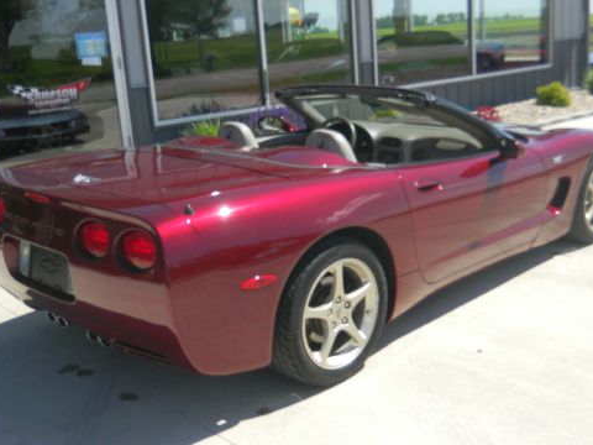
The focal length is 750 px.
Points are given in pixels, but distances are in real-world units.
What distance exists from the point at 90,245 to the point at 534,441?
6.14ft

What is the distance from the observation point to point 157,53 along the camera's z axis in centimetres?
840

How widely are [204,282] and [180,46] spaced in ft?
20.8

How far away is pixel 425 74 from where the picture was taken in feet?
38.1

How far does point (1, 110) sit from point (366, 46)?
16.9 feet

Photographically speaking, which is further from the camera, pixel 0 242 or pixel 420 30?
pixel 420 30

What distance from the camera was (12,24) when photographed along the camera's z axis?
24.1 ft

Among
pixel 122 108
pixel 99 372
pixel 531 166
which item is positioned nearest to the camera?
pixel 99 372

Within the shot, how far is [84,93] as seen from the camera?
7.90 m

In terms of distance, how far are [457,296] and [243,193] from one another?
186cm

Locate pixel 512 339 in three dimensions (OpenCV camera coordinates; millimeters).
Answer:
(1082, 586, 3733)

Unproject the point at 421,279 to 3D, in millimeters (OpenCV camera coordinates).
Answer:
(619, 284, 3690)

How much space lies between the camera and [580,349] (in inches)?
141

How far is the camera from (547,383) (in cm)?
326

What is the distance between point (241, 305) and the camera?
2.88 m

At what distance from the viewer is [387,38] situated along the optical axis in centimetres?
1102

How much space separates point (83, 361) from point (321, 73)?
23.7 ft

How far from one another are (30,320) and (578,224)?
3.53 m

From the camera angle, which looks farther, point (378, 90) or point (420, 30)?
point (420, 30)

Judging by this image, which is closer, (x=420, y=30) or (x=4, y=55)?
(x=4, y=55)

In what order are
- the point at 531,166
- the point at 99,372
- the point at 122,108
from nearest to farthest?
the point at 99,372, the point at 531,166, the point at 122,108

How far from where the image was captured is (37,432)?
3.10 metres

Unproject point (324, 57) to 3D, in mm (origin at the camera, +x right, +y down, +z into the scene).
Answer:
(382, -2260, 10298)
